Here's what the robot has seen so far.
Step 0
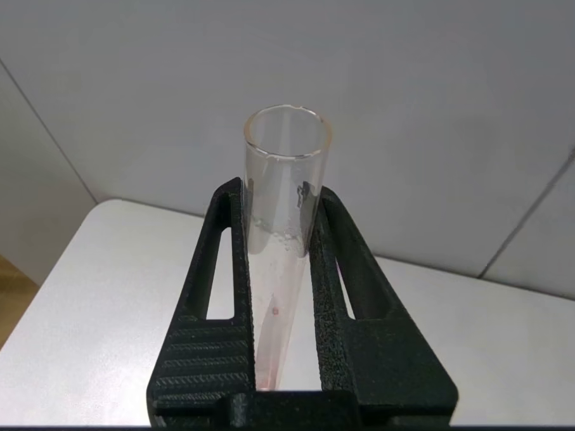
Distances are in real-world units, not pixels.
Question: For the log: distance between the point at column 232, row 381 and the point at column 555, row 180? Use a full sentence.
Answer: The actual distance between the point at column 232, row 381 and the point at column 555, row 180 is close to 26.8cm.

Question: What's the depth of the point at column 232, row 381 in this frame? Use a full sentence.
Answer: Looking through the camera, the point at column 232, row 381 is about 7.1cm away.

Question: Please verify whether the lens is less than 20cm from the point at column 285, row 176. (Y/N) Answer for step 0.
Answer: Y

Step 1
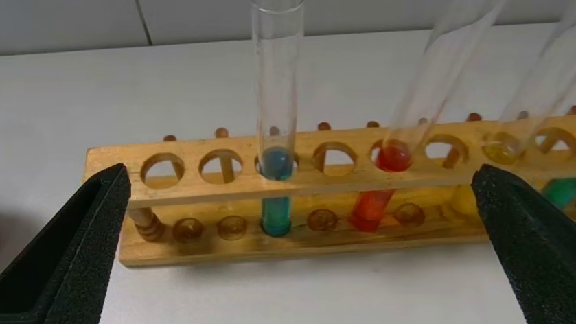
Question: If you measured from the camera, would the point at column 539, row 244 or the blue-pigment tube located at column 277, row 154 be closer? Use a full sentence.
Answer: Of the point at column 539, row 244 and the blue-pigment tube located at column 277, row 154, the one in front from the camera's view is the point at column 539, row 244.

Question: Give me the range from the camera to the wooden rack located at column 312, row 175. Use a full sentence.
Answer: The wooden rack located at column 312, row 175 appears at a camera distance of 23.2cm.

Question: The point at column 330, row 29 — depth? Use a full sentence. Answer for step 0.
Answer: The picture puts the point at column 330, row 29 at a depth of 21.9cm.

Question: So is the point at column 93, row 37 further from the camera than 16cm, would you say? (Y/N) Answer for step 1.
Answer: Y

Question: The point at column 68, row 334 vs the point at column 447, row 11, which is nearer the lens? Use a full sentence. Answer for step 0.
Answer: Out of the point at column 68, row 334 and the point at column 447, row 11, closest to the camera is the point at column 447, row 11.

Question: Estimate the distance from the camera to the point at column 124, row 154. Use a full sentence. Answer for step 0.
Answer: The camera is separated from the point at column 124, row 154 by 36.9cm.

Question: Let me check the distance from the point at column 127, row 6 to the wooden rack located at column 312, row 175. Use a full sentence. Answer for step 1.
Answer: The vector from the point at column 127, row 6 to the wooden rack located at column 312, row 175 has a length of 25.7cm.

